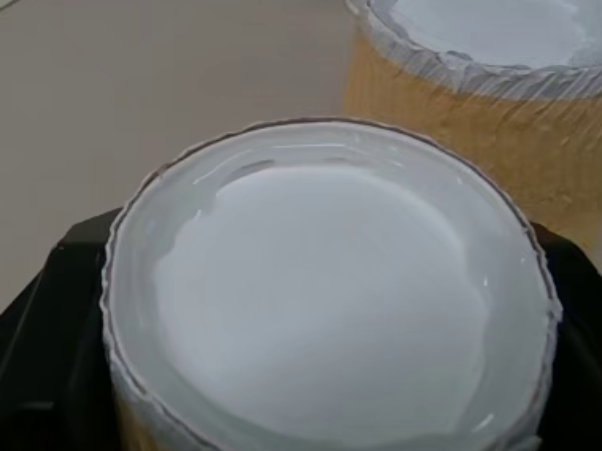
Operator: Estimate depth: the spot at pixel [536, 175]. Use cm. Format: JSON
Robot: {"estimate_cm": 12.2}
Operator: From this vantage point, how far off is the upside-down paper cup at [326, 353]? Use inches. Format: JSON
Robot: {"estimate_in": 2.5}
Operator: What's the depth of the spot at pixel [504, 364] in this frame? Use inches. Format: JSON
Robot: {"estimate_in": 2.5}
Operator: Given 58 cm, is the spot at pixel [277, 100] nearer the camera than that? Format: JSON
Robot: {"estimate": true}
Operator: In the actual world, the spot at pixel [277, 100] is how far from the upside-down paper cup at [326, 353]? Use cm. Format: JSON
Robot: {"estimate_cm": 18.2}
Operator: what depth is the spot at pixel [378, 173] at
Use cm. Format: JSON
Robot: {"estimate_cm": 7.8}
